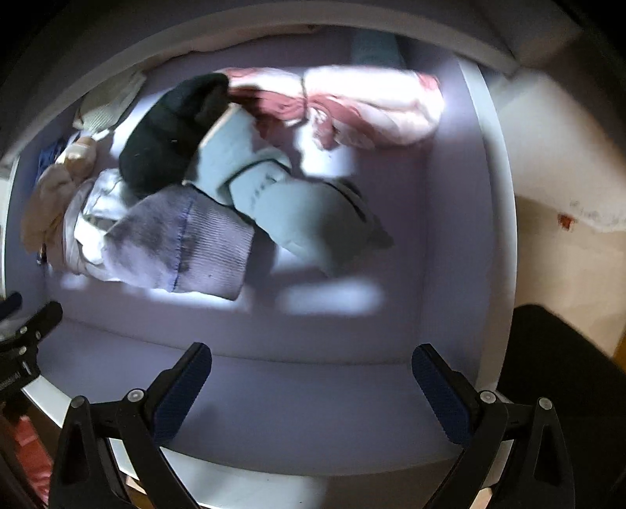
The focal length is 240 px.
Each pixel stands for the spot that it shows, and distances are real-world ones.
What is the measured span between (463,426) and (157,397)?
104mm

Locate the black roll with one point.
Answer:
(168, 137)

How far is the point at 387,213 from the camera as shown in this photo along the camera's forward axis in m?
0.16

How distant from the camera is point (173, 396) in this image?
0.228 ft

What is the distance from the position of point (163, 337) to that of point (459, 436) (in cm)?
22.1

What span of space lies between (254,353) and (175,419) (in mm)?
107

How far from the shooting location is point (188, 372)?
0.09 meters

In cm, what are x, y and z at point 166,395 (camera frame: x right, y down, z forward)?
(-5.1, 4.3, 6.5)

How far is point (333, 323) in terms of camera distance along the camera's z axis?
0.556 feet

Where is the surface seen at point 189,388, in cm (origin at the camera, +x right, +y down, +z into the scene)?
(-5.2, 4.9, 8.4)

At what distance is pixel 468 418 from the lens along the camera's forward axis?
0.06 metres

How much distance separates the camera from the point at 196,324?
0.18 metres

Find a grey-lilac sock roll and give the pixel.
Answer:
(183, 243)

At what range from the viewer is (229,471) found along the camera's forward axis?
66 millimetres

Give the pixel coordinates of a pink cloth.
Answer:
(372,105)

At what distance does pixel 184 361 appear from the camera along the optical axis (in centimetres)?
8.8
